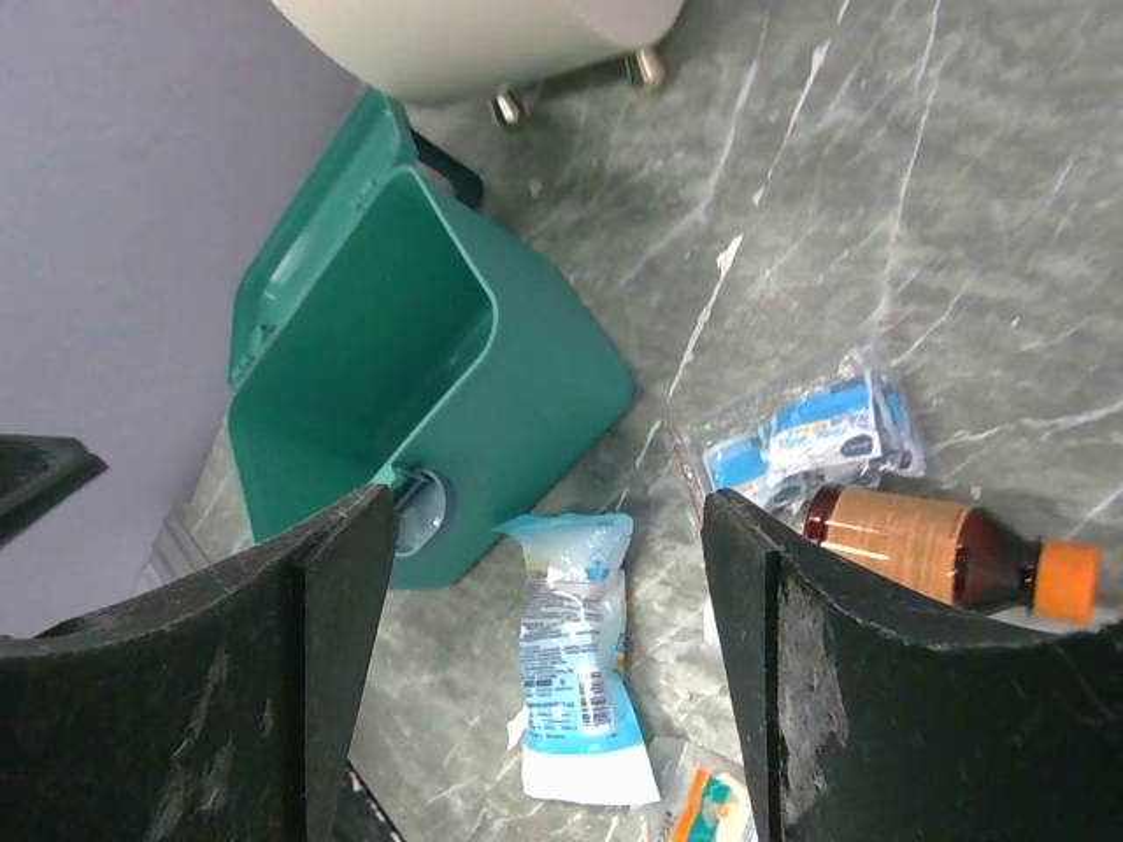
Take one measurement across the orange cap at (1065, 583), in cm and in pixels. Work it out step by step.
Actual size ≈ 2.7 cm
Edges: (1061, 619), (1071, 542)
Size in pixels = sqrt((1071 - 1061)^2 + (619 - 542)^2) = 78 px
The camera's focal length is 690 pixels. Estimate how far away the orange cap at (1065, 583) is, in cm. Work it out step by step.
Depth = focal length * actual size / size in pixels = 690 * 2.7 / 78 = 23.9 cm
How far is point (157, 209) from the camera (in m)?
0.643
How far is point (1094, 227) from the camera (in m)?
0.284
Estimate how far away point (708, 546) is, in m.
0.146
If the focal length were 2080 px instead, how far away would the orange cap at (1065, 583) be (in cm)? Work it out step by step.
Depth = focal length * actual size / size in pixels = 2080 * 2.7 / 78 = 72.0 cm
